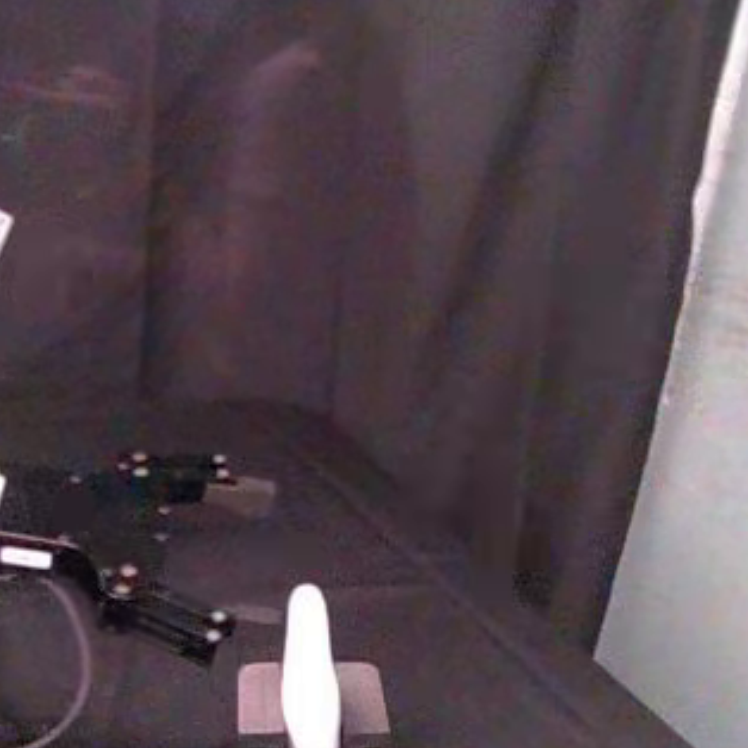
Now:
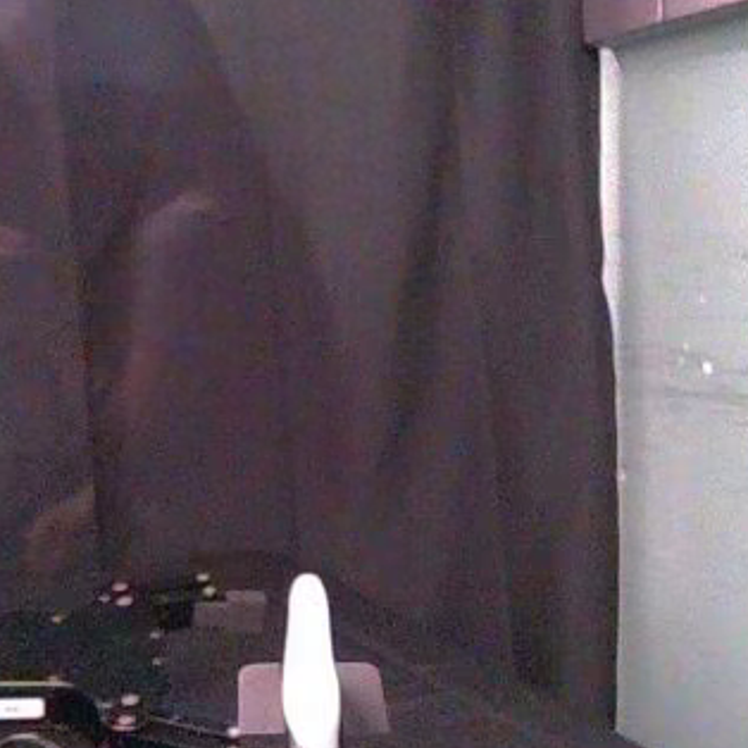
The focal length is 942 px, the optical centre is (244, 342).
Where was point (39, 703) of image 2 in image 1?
[47, 557]
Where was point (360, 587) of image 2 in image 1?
[383, 455]
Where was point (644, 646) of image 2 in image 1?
[646, 562]
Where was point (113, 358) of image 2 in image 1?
[179, 200]
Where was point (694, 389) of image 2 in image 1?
out of view
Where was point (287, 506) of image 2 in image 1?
[327, 369]
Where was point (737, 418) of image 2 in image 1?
out of view
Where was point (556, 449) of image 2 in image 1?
[604, 361]
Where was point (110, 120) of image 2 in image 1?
out of view
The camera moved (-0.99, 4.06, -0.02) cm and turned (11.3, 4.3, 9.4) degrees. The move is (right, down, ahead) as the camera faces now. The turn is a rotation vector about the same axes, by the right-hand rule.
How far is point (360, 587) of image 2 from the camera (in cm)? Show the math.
In image 1: (383, 455)
Lens distortion: small
Without the rotation = (383, 455) rotated by (-11.3, -4.3, -9.4) degrees = (348, 628)
Shift in y = 628 − 587 = 41 px
Pixels from centre = 628 − 342 = 286 px
Depth = (focal length × move down − pixels from centre × move ahead) ÷ shift = (942 × 4.06 − 286 × (-0.02)) ÷ 41 = (3824.52 − (-5.72)) ÷ 41 = 3830.24 ÷ 41 = 93.4 cm
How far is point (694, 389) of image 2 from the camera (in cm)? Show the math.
In image 1: out of view, so can't triangulate
Depth ≈ 83.6 cm
